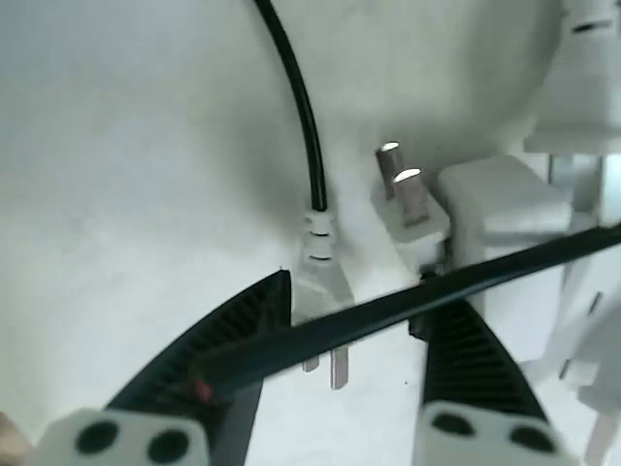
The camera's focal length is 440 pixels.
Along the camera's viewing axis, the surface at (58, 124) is 12 cm out.
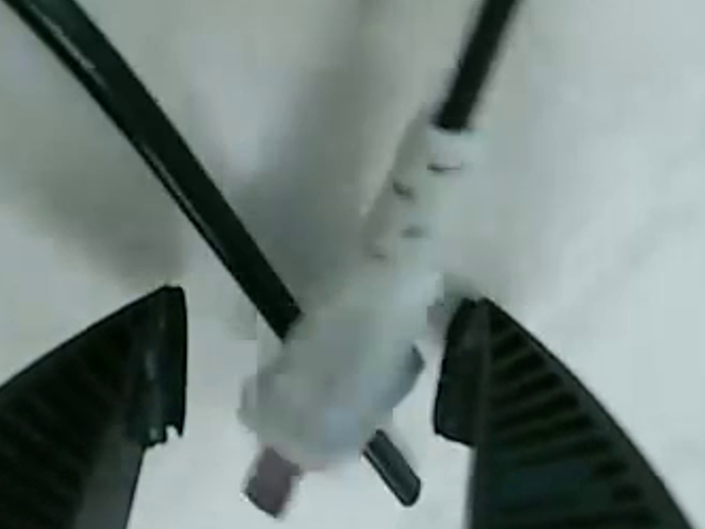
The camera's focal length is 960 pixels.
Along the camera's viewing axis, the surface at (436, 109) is 11 cm out.
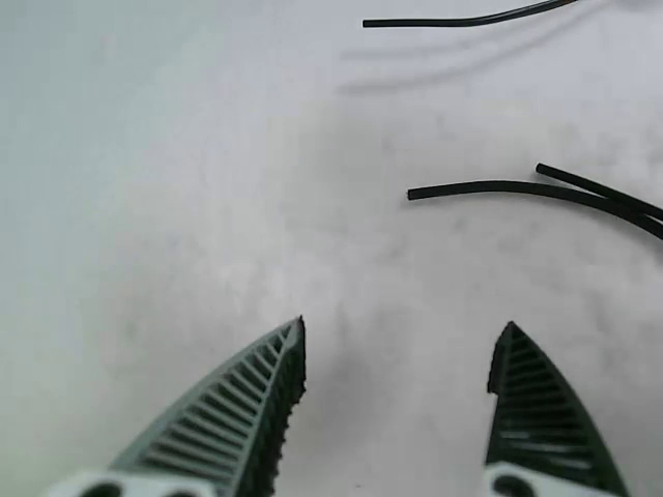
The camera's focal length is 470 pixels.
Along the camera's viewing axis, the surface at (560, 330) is 15 cm out.
